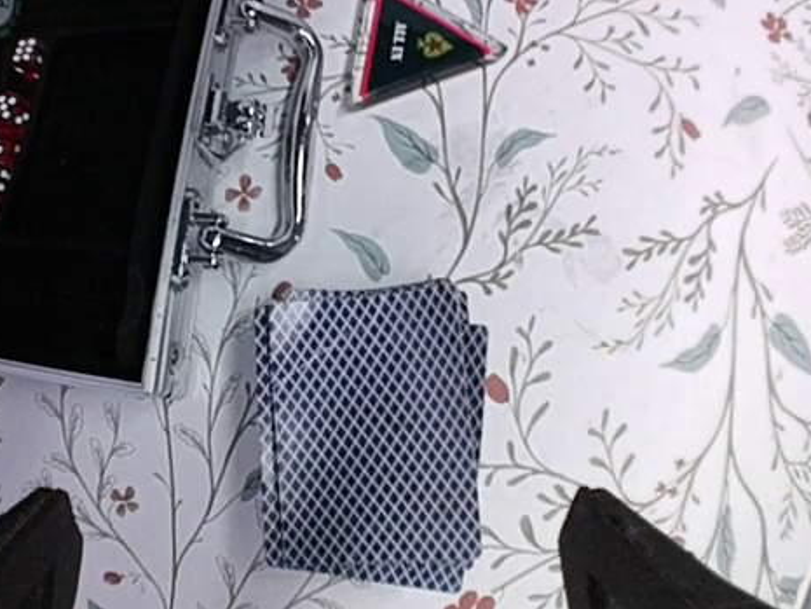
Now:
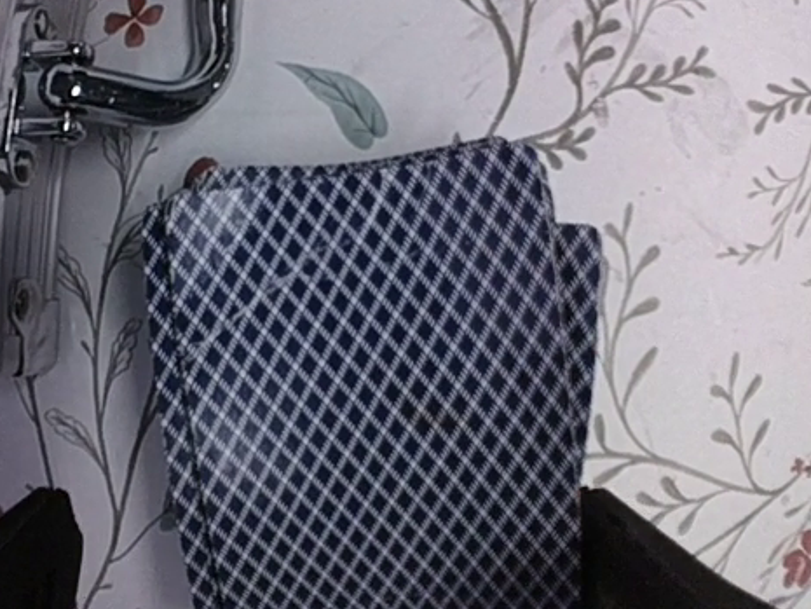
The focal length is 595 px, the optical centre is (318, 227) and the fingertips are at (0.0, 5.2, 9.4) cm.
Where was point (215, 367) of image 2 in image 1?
[290, 391]
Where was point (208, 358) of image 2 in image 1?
[287, 386]
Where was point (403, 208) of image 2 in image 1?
[390, 315]
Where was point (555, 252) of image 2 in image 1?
[463, 338]
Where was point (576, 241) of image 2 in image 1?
[475, 333]
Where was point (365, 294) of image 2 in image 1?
[368, 358]
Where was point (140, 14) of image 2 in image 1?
[247, 191]
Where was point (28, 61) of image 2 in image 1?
[190, 221]
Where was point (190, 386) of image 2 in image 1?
[276, 402]
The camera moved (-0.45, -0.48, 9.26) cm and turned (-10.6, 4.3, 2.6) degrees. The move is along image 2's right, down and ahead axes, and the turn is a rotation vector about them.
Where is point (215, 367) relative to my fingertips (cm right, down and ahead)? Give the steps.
Same point in image 1: (290, 391)
Lens distortion: small
With the camera's turn undone = (290, 391) rotated by (10.6, -4.3, -2.6) degrees = (251, 280)
Disparity in y = 280 - 367 = -87 px
Pixels from centre = 280 - 227 = 53 px
Depth = (focal length · move down - pixels from centre · move ahead) / disparity = (595 · (-0.48) - 53 · 9.26) / (-87) = (-285.6 - 490.78) / (-87) = -776.38 / (-87) = 8.9 cm
Right of the camera = (x - centre x) · depth / focal length = (215 - 318) · 8.9 / 595 = -1.5 cm
Down from the camera = (y - centre y) · depth / focal length = (367 - 227) · 8.9 / 595 = 2.1 cm
Offset = (right, down, depth) - fingertips = (-1.5, 2.1, 8.9) - (0.0, 5.2, 9.4) = (-1.5, -3.1, -0.5) cm
If I closed now, would that point be between the fingertips? no
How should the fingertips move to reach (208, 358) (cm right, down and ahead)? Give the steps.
Same point in image 1: (287, 386)
Lens distortion: small
With the camera's turn undone = (287, 386) rotated by (10.6, -4.3, -2.6) degrees = (248, 275)
Disparity in y = 275 - 358 = -83 px
Pixels from centre = 275 - 227 = 48 px
Depth = (focal length · move down - pixels from centre · move ahead) / disparity = (595 · (-0.48) - 48 · 9.26) / (-83) = (-285.6 - 444.48) / (-83) = -730.08 / (-83) = 8.8 cm
Right of the camera = (x - centre x) · depth / focal length = (208 - 318) · 8.8 / 595 = -1.6 cm
Down from the camera = (y - centre y) · depth / focal length = (358 - 227) · 8.8 / 595 = 1.9 cm
Offset = (right, down, depth) - fingertips = (-1.6, 1.9, 8.8) - (0.0, 5.2, 9.4) = (-1.6, -3.3, -0.6) cm
If I closed now, would that point be between the fingertips? no
